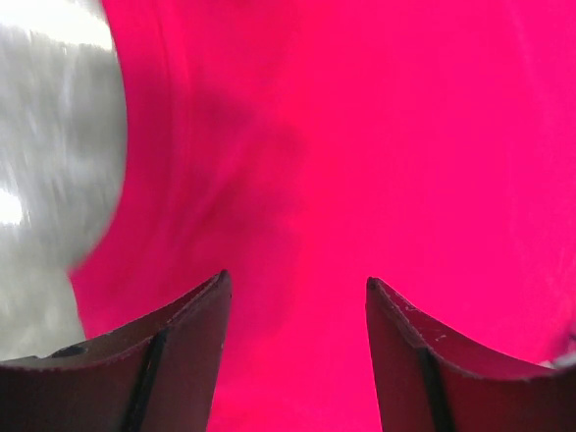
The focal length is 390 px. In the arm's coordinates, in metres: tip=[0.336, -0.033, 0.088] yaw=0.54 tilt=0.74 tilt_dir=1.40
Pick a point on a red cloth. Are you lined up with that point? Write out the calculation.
Red cloth: at (426, 146)
Going straight down, the gripper lands at: (232, 229)
Offset right in the image ≈ 0.136 m
Offset up in the image ≈ 0.038 m
Image right, in the arm's axes = (cos(yaw), sin(yaw)) = (cos(0.54), sin(0.54)) = (0.858, 0.514)
Image up, in the arm's axes = (-sin(yaw), cos(yaw)) = (-0.514, 0.858)
Move = offset right × image right + offset up × image up = 0.136 × (0.858, 0.514) + 0.038 × (-0.514, 0.858) = (0.097, 0.103) m
New position = tip + move = (0.336, -0.033) + (0.097, 0.103) = (0.433, 0.070) m
Distance to move = √(0.097² + 0.103²) = 0.141 m
Lined up (within 0.02 m)? 0.141 ≥ 0.02, so no
